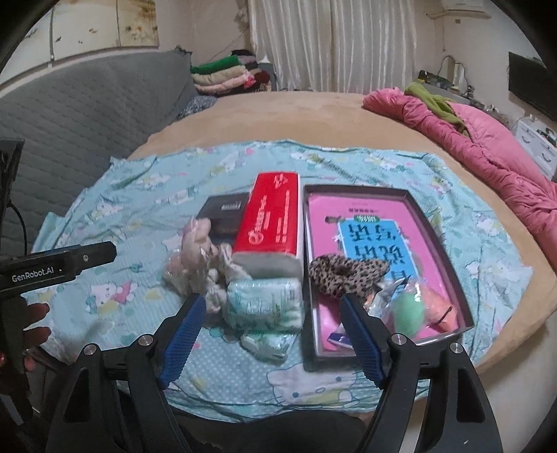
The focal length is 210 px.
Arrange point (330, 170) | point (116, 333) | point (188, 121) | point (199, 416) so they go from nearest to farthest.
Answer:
point (199, 416), point (116, 333), point (330, 170), point (188, 121)

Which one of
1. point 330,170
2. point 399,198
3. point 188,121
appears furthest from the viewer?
point 188,121

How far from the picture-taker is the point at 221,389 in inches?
7.83

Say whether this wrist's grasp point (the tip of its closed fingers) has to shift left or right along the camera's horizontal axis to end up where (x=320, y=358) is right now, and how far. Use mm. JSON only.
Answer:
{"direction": "right", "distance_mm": 46}

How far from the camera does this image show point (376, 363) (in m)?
0.07

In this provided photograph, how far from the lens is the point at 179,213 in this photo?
42.5 cm

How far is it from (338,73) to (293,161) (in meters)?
2.57

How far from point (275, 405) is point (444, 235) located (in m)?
0.37

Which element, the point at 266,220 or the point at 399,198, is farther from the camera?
the point at 399,198

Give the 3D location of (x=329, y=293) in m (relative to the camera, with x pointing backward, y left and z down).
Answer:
(-0.247, -0.066, 0.065)

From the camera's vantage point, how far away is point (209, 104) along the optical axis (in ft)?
4.15

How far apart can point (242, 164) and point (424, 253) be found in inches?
19.06

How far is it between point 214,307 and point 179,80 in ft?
5.58

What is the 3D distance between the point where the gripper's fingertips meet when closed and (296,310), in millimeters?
94

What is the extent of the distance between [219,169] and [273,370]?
0.49m

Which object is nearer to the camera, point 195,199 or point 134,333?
point 134,333

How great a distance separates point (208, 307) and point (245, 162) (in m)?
0.44

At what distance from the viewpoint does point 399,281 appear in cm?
23.5

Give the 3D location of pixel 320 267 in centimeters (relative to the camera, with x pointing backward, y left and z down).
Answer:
(-27.2, -6.0, 3.7)

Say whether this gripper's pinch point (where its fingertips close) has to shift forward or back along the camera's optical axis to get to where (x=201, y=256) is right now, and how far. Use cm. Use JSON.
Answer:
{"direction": "forward", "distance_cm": 9.9}

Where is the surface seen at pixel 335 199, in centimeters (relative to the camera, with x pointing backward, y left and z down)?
(-39.8, -11.7, -7.5)

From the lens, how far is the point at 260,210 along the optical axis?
274 millimetres

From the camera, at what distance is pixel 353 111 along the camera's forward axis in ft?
3.13

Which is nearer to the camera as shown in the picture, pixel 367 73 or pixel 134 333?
pixel 134 333

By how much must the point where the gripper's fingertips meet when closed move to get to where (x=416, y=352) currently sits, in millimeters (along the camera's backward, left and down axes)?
(67, -54, 8)

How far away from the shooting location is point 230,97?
1480mm

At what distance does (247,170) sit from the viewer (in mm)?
533
